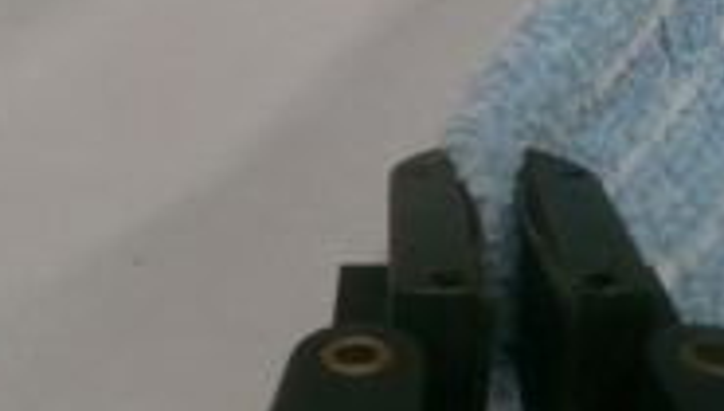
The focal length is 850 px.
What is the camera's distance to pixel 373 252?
131 millimetres

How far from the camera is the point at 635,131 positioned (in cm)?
12.1

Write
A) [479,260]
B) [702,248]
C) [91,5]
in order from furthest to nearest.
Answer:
1. [91,5]
2. [702,248]
3. [479,260]

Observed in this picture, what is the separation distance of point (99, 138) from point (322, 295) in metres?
0.04

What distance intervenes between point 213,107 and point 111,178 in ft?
0.06

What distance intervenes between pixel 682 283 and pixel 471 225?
0.134 ft

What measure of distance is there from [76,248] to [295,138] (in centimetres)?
3.7

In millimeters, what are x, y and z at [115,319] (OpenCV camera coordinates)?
(-35, 16, 124)

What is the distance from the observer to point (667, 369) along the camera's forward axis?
6.8 cm

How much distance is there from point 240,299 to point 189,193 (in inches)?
0.73

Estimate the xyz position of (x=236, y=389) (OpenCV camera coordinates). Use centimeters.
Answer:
(-1.8, 2.6, 12.2)

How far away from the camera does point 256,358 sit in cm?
12.4

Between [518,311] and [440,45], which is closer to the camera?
[518,311]

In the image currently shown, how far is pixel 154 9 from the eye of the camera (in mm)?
142

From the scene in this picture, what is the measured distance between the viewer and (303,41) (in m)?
0.14

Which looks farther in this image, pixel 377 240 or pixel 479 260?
pixel 377 240

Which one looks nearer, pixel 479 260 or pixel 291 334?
pixel 479 260

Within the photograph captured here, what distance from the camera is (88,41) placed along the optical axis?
0.456 feet

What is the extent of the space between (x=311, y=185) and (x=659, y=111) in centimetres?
5.4

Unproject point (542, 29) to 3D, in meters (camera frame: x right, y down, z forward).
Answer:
(0.024, -0.023, 0.111)

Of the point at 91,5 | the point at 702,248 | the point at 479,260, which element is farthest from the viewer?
the point at 91,5

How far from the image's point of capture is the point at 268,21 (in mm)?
143

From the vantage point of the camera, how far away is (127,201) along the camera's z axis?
13.0 cm
